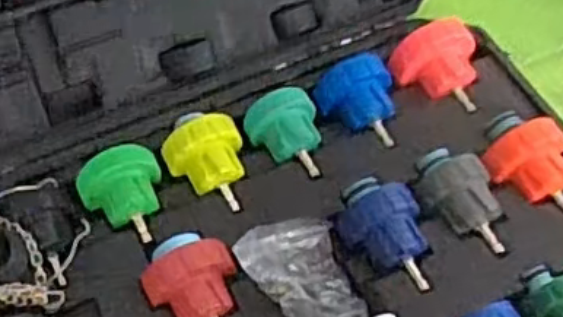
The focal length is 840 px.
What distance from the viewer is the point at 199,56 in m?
0.669

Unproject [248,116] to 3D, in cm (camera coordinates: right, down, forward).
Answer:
(-2.6, -3.3, 65.0)

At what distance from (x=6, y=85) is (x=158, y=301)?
210mm

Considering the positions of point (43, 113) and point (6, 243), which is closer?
point (6, 243)

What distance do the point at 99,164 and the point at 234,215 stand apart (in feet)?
0.346

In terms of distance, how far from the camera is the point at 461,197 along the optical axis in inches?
23.87

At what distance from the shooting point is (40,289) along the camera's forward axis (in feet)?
1.853

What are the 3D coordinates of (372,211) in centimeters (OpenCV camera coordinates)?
(6.3, 3.6, 60.1)

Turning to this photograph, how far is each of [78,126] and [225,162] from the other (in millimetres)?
123

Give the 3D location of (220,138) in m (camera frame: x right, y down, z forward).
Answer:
(-0.045, -0.015, 0.620)

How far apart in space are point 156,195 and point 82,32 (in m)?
0.146

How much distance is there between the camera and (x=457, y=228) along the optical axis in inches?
23.88

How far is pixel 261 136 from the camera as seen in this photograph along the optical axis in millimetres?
643

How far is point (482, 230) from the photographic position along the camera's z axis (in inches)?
23.88

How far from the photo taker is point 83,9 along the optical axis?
0.647 m

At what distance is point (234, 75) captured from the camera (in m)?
0.675

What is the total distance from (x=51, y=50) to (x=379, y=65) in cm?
25.6

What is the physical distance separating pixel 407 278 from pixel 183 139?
0.186m

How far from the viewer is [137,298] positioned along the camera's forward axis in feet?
1.873
